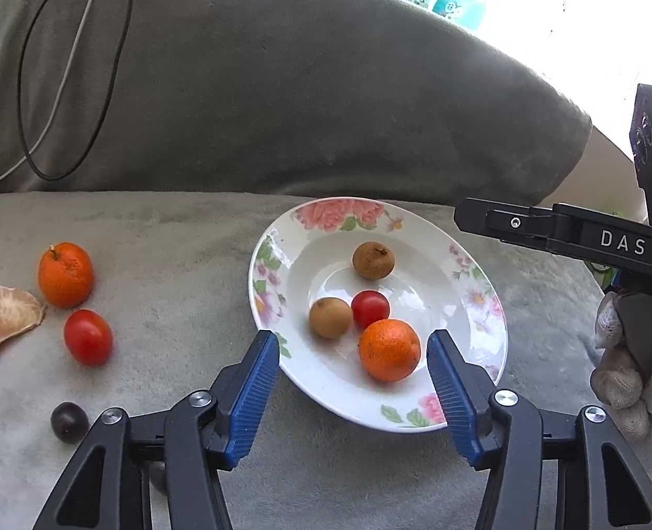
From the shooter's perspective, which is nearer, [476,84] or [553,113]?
[476,84]

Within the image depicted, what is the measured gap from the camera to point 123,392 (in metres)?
0.14

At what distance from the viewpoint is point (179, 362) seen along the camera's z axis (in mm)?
160

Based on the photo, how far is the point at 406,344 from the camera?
166 mm

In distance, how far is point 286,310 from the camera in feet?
0.59

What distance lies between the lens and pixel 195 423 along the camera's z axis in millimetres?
66

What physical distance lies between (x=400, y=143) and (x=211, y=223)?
19.3 cm

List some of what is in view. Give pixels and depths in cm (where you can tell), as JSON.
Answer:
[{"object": "white floral plate", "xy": [484, 318], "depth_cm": 21.0}, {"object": "orange mandarin", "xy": [390, 350], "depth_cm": 16.3}, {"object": "red tomato", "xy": [370, 309], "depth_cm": 19.3}, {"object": "grey backrest", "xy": [282, 91], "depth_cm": 22.8}, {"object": "dark grape", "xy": [68, 421]}]

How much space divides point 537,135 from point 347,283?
31.6 cm

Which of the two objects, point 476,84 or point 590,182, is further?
point 590,182

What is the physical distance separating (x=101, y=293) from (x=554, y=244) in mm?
248

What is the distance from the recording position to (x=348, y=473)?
0.465ft

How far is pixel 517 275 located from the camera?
0.975 ft

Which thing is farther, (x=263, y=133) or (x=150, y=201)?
(x=263, y=133)

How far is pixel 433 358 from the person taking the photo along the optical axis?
0.330ft

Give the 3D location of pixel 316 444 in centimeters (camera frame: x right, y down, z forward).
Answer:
(-0.7, 9.4, 15.0)

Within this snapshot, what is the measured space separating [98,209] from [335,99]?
218 mm

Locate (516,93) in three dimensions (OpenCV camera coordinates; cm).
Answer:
(20.6, -18.9, 26.6)
